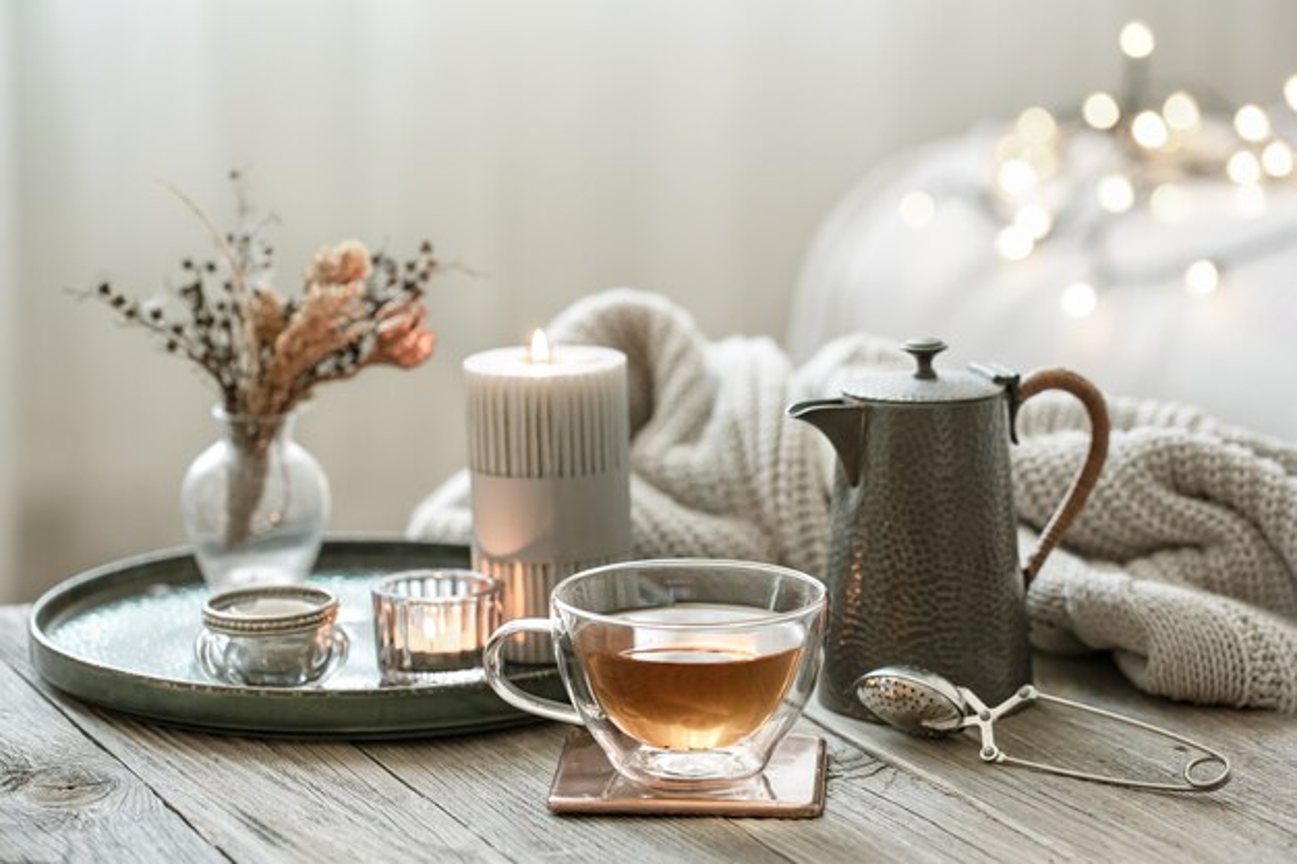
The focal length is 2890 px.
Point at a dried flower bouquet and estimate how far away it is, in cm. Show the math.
Pixel: (280, 330)
Edge pixels: (168, 351), (442, 268)
Size in pixels = √((442 − 168)² + (351 − 268)²) = 286 px
True size ≈ 15.1 cm
Depth = focal length × true size ÷ size in pixels = 2890 × 15.1 ÷ 286 = 152.6 cm
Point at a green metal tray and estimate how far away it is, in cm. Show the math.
Pixel: (166, 684)
Edge pixels: (30, 630), (560, 684)
Size in pixels = √((560 − 30)² + (684 − 630)²) = 533 px
True size ≈ 26.3 cm
Depth = focal length × true size ÷ size in pixels = 2890 × 26.3 ÷ 533 = 142.6 cm
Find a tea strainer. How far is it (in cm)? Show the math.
Pixel: (968, 711)
Edge pixels: (856, 686), (1225, 778)
Size in pixels = √((1225 − 856)² + (778 − 686)²) = 380 px
True size ≈ 17.6 cm
Depth = focal length × true size ÷ size in pixels = 2890 × 17.6 ÷ 380 = 133.9 cm
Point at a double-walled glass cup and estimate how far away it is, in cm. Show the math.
Pixel: (680, 664)
Edge pixels: (485, 668), (817, 659)
Size in pixels = √((817 − 485)² + (668 − 659)²) = 332 px
True size ≈ 14.6 cm
Depth = focal length × true size ÷ size in pixels = 2890 × 14.6 ÷ 332 = 127.1 cm
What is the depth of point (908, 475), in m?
1.35
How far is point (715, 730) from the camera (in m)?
1.27
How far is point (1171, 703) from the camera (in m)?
1.41
